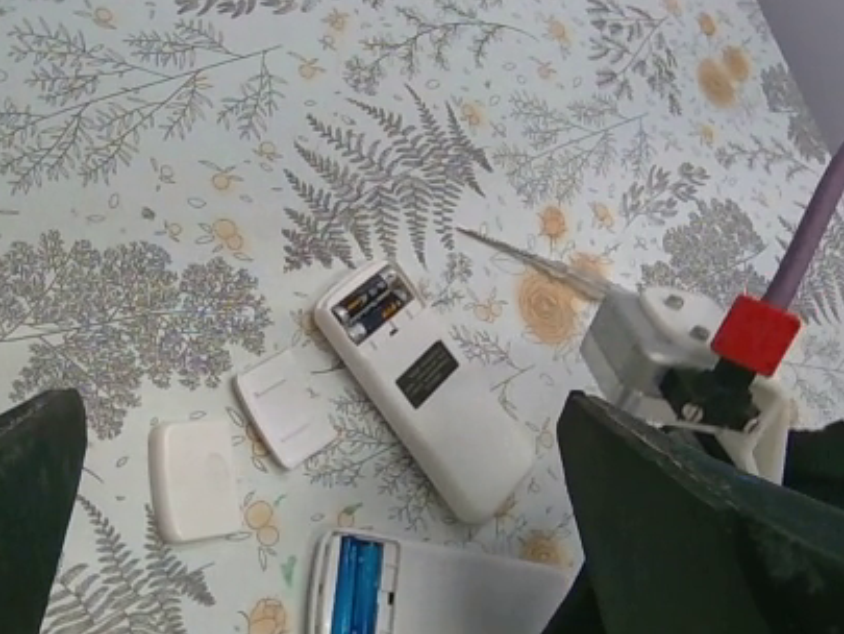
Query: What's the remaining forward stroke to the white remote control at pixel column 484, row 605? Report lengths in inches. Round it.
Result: About 2 inches
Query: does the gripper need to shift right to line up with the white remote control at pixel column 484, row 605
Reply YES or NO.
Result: YES
